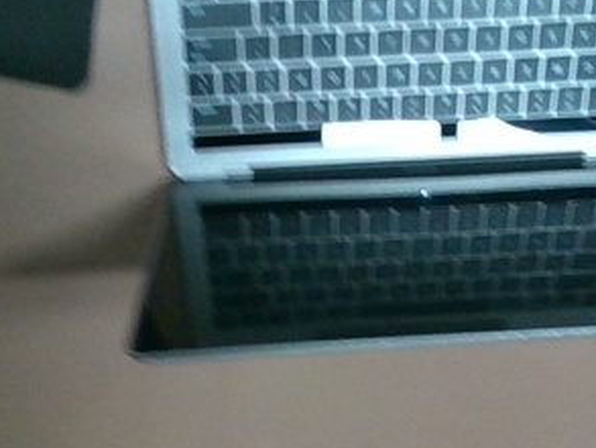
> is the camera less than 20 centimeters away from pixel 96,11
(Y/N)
N
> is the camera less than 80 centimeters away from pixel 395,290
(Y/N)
Y
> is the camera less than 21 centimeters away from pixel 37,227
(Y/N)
N
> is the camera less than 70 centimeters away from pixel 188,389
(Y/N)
Y
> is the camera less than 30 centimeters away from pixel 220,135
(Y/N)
N
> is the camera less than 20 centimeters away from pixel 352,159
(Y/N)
N
